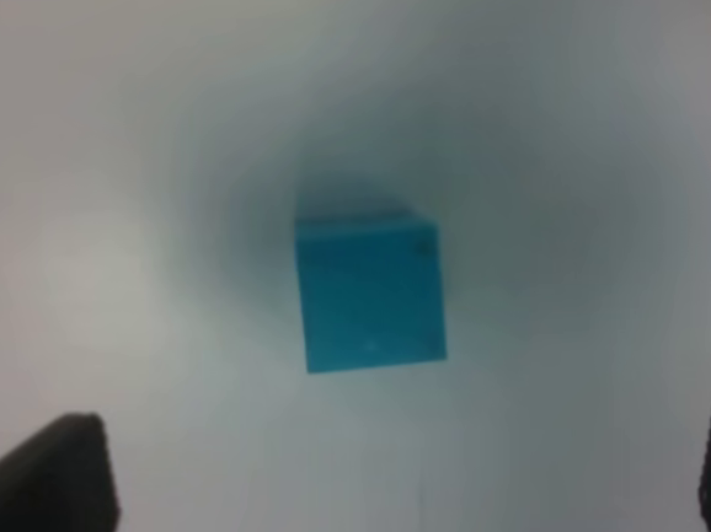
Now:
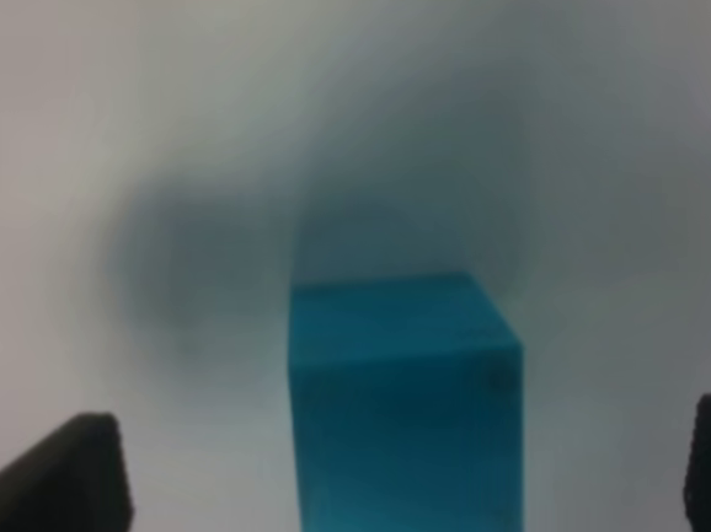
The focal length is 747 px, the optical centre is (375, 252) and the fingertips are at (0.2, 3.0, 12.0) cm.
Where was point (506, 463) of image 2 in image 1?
[430, 304]
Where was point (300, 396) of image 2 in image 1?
[303, 259]
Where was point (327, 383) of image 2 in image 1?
[319, 251]
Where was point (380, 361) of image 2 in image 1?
[351, 237]
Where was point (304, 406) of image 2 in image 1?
[306, 265]
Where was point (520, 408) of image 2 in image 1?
[437, 269]
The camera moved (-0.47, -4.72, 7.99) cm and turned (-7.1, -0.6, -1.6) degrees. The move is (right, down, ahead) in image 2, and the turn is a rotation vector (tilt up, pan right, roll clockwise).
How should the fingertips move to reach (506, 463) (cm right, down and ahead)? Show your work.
Same point in image 1: (430, 304)
Lens distortion: small
With the camera's turn undone = (430, 304) rotated by (7.1, 0.6, 1.6) degrees = (438, 213)
Disparity in y = 213 − 463 = -250 px
Pixels from centre = 213 − 252 = -39 px
Depth = (focal length × move down − pixels from centre × move ahead) ÷ disparity = (747 × (-4.72) − (-39) × 7.99) ÷ (-250) = (-3525.84 − (-311.61)) ÷ (-250) = -3214.23 ÷ (-250) = 12.9 cm
Right of the camera = (x − centre x) × depth ÷ focal length = (506 − 375) × 12.9 ÷ 747 = 2.3 cm
Down from the camera = (y − centre y) × depth ÷ focal length = (463 − 252) × 12.9 ÷ 747 = 3.6 cm
Offset = (right, down, depth) − fingertips = (2.3, 3.6, 12.9) − (0.2, 3.0, 12.0) = (2.1, 0.6, 0.9) cm
Is that point where the fingertips would close? maybe
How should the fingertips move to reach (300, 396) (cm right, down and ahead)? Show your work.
Same point in image 1: (303, 259)
Lens distortion: small
With the camera's turn undone = (303, 259) rotated by (7.1, 0.6, 1.6) degrees = (312, 164)
Disparity in y = 164 − 396 = -232 px
Pixels from centre = 164 − 252 = -88 px
Depth = (focal length × move down − pixels from centre × move ahead) ÷ disparity = (747 × (-4.72) − (-88) × 7.99) ÷ (-232) = (-3525.84 − (-703.12)) ÷ (-232) = -2822.72 ÷ (-232) = 12.2 cm
Right of the camera = (x − centre x) × depth ÷ focal length = (300 − 375) × 12.2 ÷ 747 = -1.2 cm
Down from the camera = (y − centre y) × depth ÷ focal length = (396 − 252) × 12.2 ÷ 747 = 2.4 cm
Offset = (right, down, depth) − fingertips = (-1.2, 2.4, 12.2) − (0.2, 3.0, 12.0) = (-1.4, -0.6, 0.2) cm
Is that point where the fingertips would close? yes
